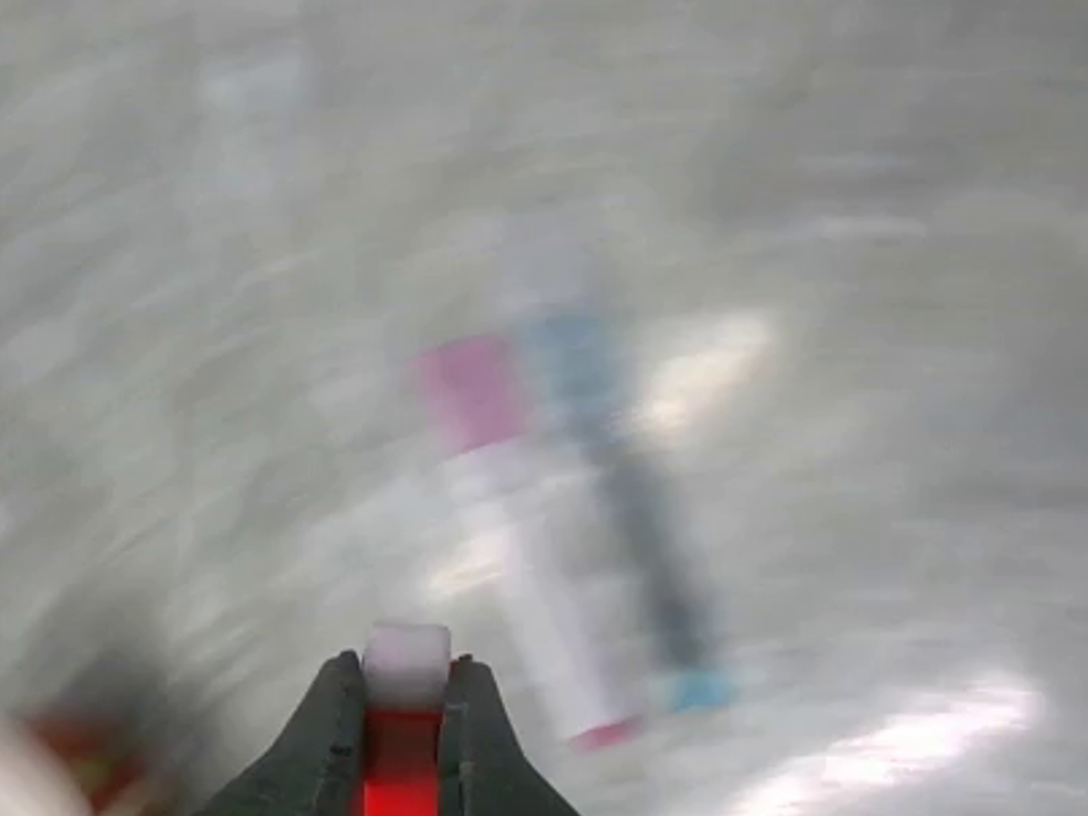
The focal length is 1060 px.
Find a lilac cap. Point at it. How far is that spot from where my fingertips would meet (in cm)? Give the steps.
Where the fingertips would meet: pixel (409, 688), depth ≈ 14.9 cm
Lilac cap: pixel (471, 385), depth ≈ 31.3 cm
Forward = object depth − fingertip depth = 31.3 − 14.9 = 16.4 cm
Right of the fingertips ≈ 1.2 cm
Down from the fingertips ≈ -6.9 cm
Total distance = √(forward² + right² + down²) = √(16.4² + 1.2² + (-6.9)²) = 17.8 cm
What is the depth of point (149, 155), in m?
0.358
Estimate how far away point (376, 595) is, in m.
0.351
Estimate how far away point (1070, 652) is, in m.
0.246
